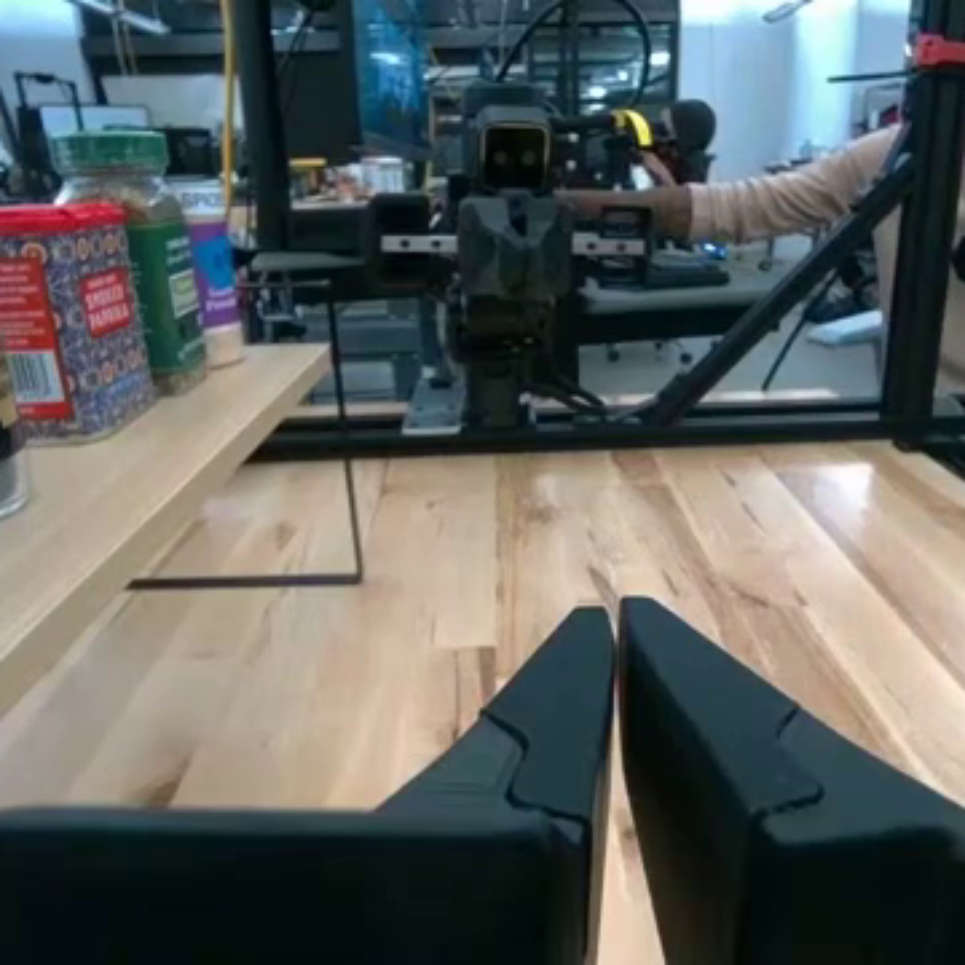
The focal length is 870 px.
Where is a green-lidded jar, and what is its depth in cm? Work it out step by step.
Position in the image: (111, 162)
Opposite edges: (100, 131), (168, 393)
Size in pixels = sqrt((168 - 100)^2 + (393 - 131)^2) = 271 px
Real size ≈ 11.2 cm
Distance = focal length * real size / size in pixels = 870 * 11.2 / 271 = 36.0 cm
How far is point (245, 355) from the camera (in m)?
0.478
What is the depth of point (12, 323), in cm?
30.9
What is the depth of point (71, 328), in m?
0.316
